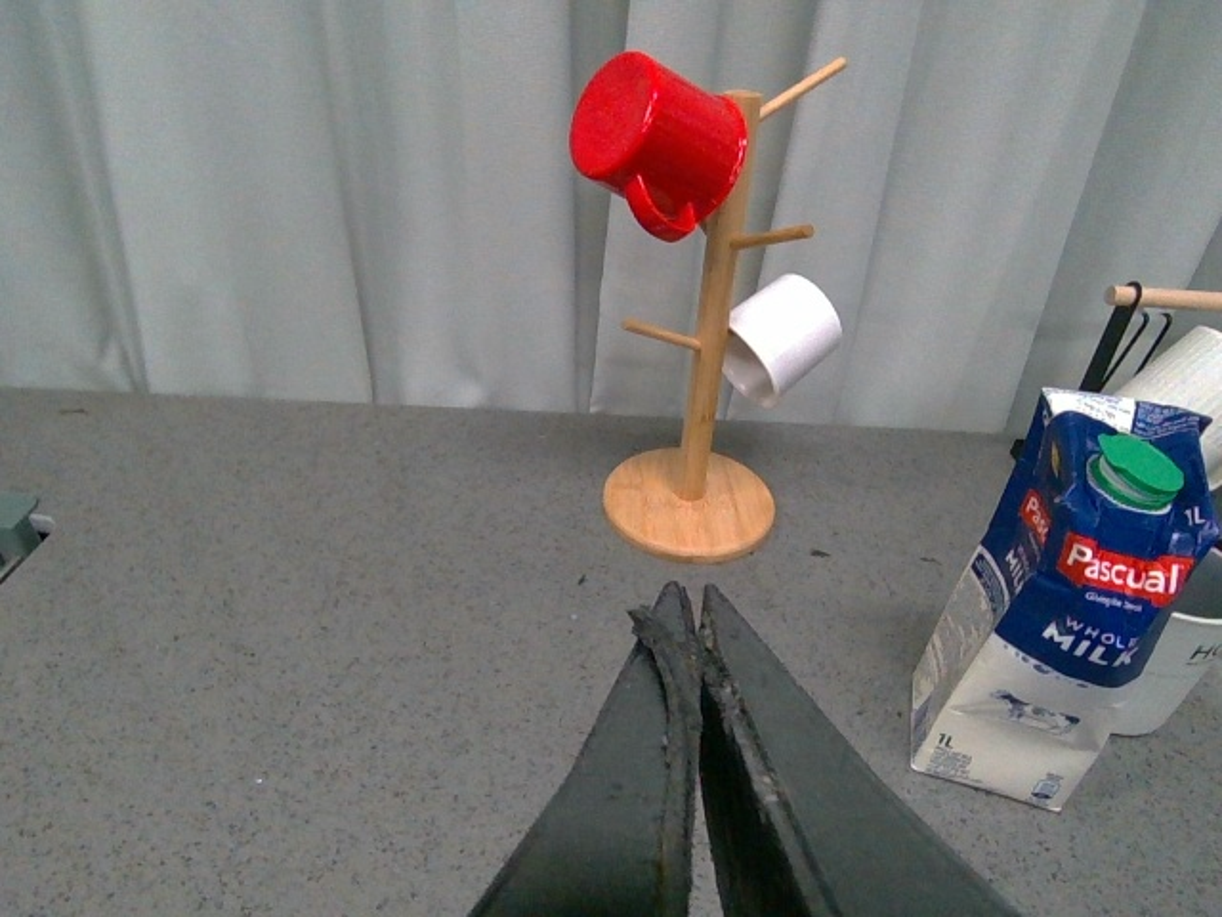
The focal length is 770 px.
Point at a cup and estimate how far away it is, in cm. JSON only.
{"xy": [787, 325], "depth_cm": 50.6}
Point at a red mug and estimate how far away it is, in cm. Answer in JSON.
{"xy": [655, 138], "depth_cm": 37.8}
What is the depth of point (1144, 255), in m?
0.638
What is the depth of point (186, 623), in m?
0.464
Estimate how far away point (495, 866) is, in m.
0.353
